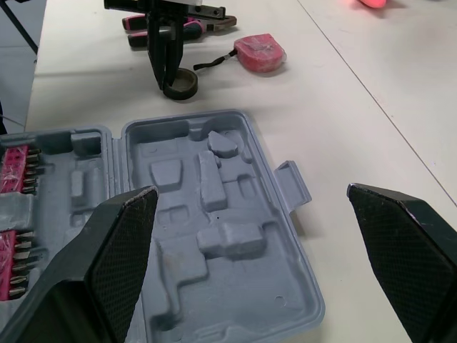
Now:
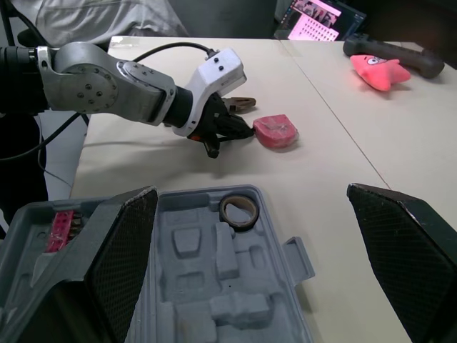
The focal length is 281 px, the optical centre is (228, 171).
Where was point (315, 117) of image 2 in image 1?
[304, 38]
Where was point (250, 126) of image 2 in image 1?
[231, 48]
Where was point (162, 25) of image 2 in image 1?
out of view
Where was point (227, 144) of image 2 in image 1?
[205, 70]
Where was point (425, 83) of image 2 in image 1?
[422, 1]
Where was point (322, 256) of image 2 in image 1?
[316, 182]
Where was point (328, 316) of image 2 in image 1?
[324, 242]
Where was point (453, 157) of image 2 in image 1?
[449, 78]
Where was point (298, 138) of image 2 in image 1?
[286, 60]
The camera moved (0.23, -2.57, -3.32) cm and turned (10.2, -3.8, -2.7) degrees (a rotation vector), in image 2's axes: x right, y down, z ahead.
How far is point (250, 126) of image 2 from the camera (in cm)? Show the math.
In image 1: (231, 48)
Lens distortion: small
With the camera's turn undone = (231, 48) rotated by (-10.2, 3.8, 2.7) degrees = (253, 104)
Parallax in y = 104 - 126 = -22 px
Pixels from centre = 104 - 171 = -67 px
Depth = (focal length · move down - pixels from centre · move ahead) / parallax = (281 · (-2.57) - (-67) · (-3.32)) / (-22) = (-722.17 - 222.44) / (-22) = -944.61 / (-22) = 42.9 cm
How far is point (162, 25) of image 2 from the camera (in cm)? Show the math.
In image 1: out of view, so can't triangulate
Estimated depth ≈ 103.0 cm
